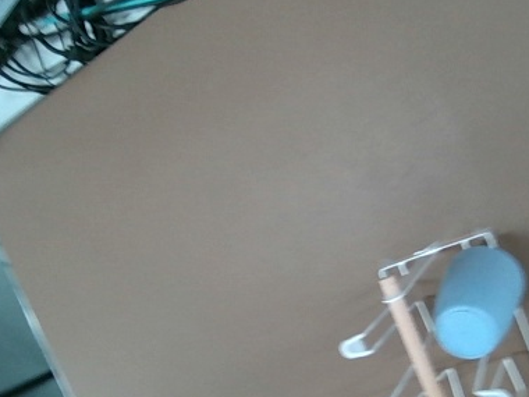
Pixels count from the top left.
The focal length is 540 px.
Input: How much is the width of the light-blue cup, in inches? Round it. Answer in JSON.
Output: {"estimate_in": 3}
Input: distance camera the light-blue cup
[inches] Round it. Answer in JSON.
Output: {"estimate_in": 18}
